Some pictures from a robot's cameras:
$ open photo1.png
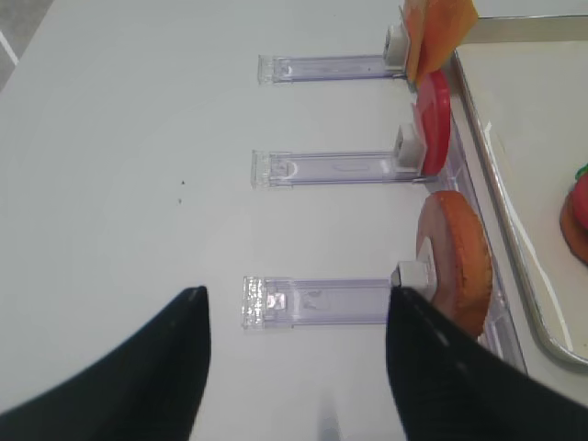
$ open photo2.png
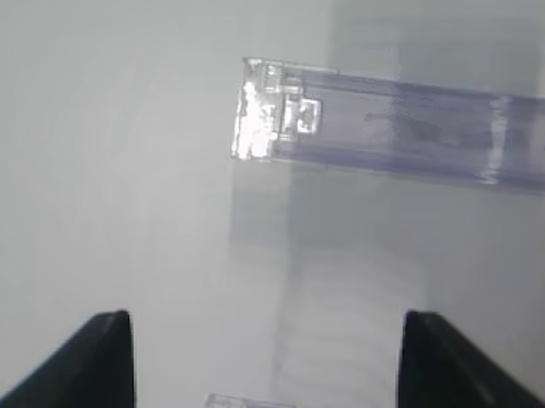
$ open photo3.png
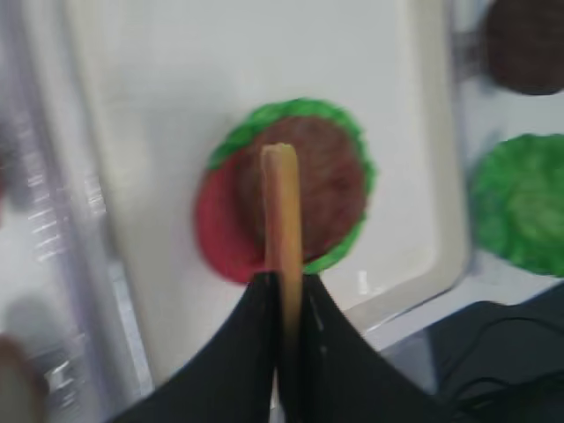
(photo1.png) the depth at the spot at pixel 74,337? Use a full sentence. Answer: Along the camera's viewing axis, the spot at pixel 74,337 is 32 centimeters out.
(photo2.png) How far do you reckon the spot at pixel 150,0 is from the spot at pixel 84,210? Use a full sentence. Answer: Taking depth into account, the spot at pixel 150,0 and the spot at pixel 84,210 are 9 centimeters apart.
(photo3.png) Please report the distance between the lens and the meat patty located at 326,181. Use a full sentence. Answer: The distance between the camera and the meat patty located at 326,181 comes out to 26 centimeters.
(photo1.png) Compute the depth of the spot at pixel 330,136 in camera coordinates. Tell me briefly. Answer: The spot at pixel 330,136 sits 42 centimeters from the camera.
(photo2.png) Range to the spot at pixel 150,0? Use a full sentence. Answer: The spot at pixel 150,0 has a depth from the camera of 28 centimeters.
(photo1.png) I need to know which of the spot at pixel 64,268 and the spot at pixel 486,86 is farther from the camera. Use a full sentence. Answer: Of the spot at pixel 64,268 and the spot at pixel 486,86, the one with the larger depth is the spot at pixel 486,86.
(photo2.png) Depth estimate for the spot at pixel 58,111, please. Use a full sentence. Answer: From where the picture was taken, the spot at pixel 58,111 is about 28 centimeters away.
